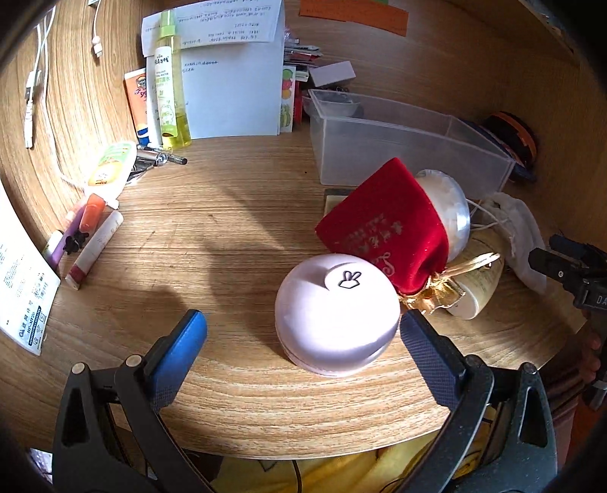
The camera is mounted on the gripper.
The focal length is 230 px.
Is pixel x=278, y=340 less than 6 inches out from the lens? Yes.
Quick one: depth of pixel x=400, y=384? A rough figure will do. Answer in a sentence. The depth is 4 inches.
Which of these two is further from the camera: pixel x=255, y=124, pixel x=188, y=223? Tell me briefly. Pixel x=255, y=124, by depth.
